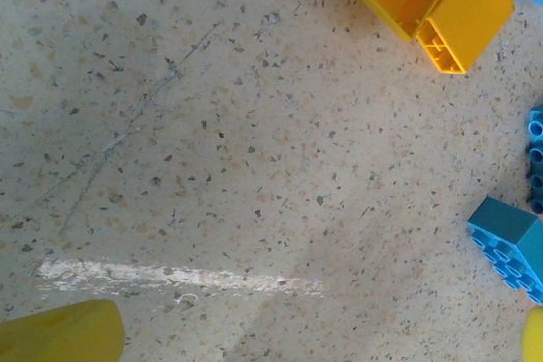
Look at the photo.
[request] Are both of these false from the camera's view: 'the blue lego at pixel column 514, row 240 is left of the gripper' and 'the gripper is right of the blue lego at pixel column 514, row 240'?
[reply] yes
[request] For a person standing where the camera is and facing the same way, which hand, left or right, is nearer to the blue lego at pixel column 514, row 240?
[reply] right
